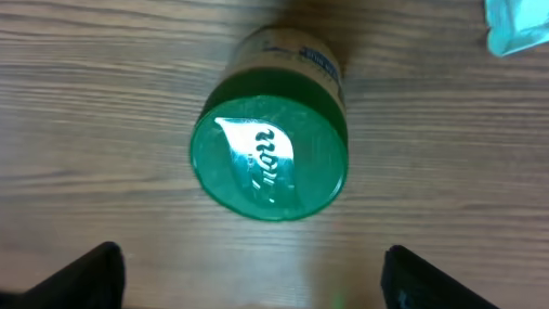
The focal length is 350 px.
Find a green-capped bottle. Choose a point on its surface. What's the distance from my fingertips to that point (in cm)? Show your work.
Where the fingertips would meet: pixel (256, 262), depth ≈ 9.5 cm
Green-capped bottle: pixel (268, 144), depth ≈ 13.7 cm
Ahead = object depth - fingertip depth = 13.7 - 9.5 = 4.2 cm
Right of the fingertips ≈ 0.5 cm
Down from the fingertips ≈ -3.0 cm
Total distance = √(ahead² + right² + down²) = √(4.2² + 0.5² + (-3.0)²) = 5.2 cm
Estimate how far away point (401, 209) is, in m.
0.26
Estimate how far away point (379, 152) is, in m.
0.23
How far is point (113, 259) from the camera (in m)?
0.09
